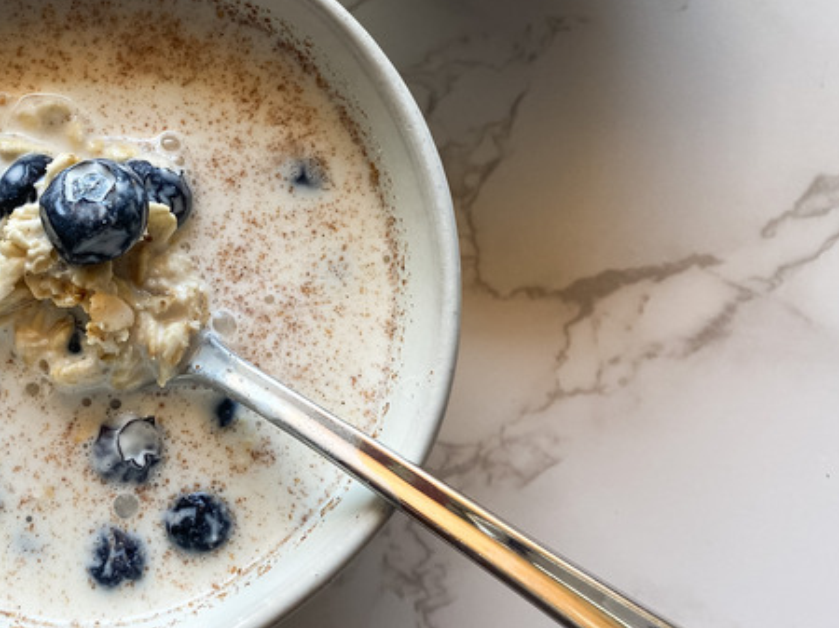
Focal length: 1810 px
Measured point to point, the surface at (x=783, y=496) and the blueberry @ (x=94, y=211) are 15.9 cm apart.
The blueberry @ (x=94, y=211) has a depth from the camera of 30.9 cm.
Straight-line distance, the surface at (x=401, y=412) to the surface at (x=355, y=150): 5.1 cm.
The distance from the camera to the surface at (x=541, y=241) is 36.7 cm.
